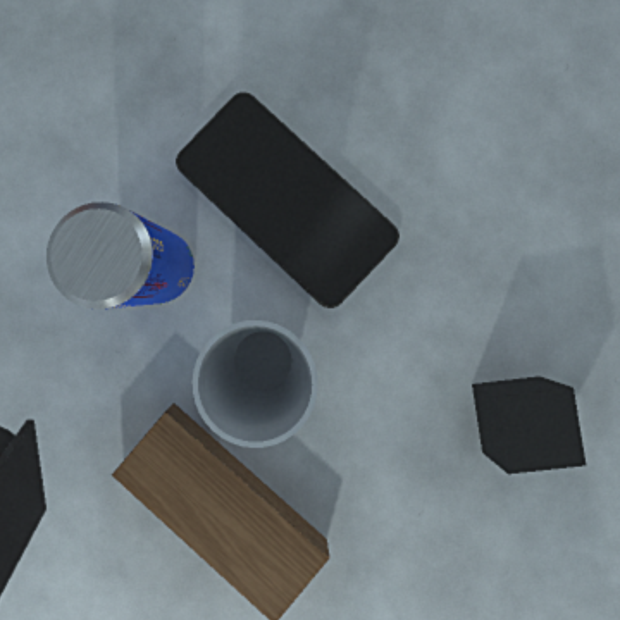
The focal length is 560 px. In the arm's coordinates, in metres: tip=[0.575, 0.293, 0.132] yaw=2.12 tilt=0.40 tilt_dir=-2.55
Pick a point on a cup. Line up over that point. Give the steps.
Cup: at (255, 383)
Spot straight below the gripper: (302, 349)
Offset right in the image: about -0.029 m
Offset up in the image: about -0.035 m
Image right, in the arm's axes = (cos(yaw), sin(yaw)) = (cos(2.12), sin(2.12)) = (-0.522, 0.853)
Image up, in the arm's axes = (-sin(yaw), cos(yaw)) = (-0.853, -0.522)
Move = offset right * image right + offset up * image up = -0.029 * (-0.522, 0.853) + (-0.035) * (-0.853, -0.522) = (0.045, -0.006) m
New position = tip + move = (0.575, 0.293) + (0.045, -0.006) = (0.620, 0.287) m
Distance to move = sqrt(0.045^2 + (-0.006)^2) = 0.045 m
Lined up already (within 0.02 m)? 0.045 >= 0.02, so no
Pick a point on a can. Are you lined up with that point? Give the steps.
Can: at (116, 259)
Spot straight below the gripper: (302, 349)
Offset right in the image: about -0.092 m
Offset up in the image: about 0.043 m
Image right, in the arm's axes = (cos(yaw), sin(yaw)) = (cos(2.12), sin(2.12)) = (-0.522, 0.853)
Image up, in the arm's axes = (-sin(yaw), cos(yaw)) = (-0.853, -0.522)
Move = offset right * image right + offset up * image up = -0.092 * (-0.522, 0.853) + 0.043 * (-0.853, -0.522) = (0.011, -0.101) m
New position = tip + move = (0.575, 0.293) + (0.011, -0.101) = (0.586, 0.192) m
Distance to move = sqrt(0.011^2 + (-0.101)^2) = 0.102 m
Lined up (within 0.02 m)? 0.102 >= 0.02, so no
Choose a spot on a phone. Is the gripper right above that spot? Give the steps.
Phone: at (286, 200)
Spot straight below the gripper: (302, 349)
Offset right in the image: about -0.011 m
Offset up in the image: about 0.093 m
Image right, in the arm's axes = (cos(yaw), sin(yaw)) = (cos(2.12), sin(2.12)) = (-0.522, 0.853)
Image up, in the arm's axes = (-sin(yaw), cos(yaw)) = (-0.853, -0.522)
Move = offset right * image right + offset up * image up = -0.011 * (-0.522, 0.853) + 0.093 * (-0.853, -0.522) = (-0.074, -0.058) m
New position = tip + move = (0.575, 0.293) + (-0.074, -0.058) = (0.501, 0.235) m
Distance to move = sqrt((-0.074)^2 + (-0.058)^2) = 0.094 m
Lined up (within 0.02 m)? 0.094 >= 0.02, so no
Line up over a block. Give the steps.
Block: at (224, 512)
Spot straight below the gripper: (302, 349)
Offset right in the image: about -0.046 m
Offset up in the image: about -0.114 m
Image right, in the arm's axes = (cos(yaw), sin(yaw)) = (cos(2.12), sin(2.12)) = (-0.522, 0.853)
Image up, in the arm's axes = (-sin(yaw), cos(yaw)) = (-0.853, -0.522)
Move = offset right * image right + offset up * image up = -0.046 * (-0.522, 0.853) + (-0.114) * (-0.853, -0.522) = (0.121, 0.020) m
New position = tip + move = (0.575, 0.293) + (0.121, 0.020) = (0.696, 0.313) m
Distance to move = sqrt(0.121^2 + 0.020^2) = 0.123 m
Lined up already (within 0.02 m)? 0.123 >= 0.02, so no
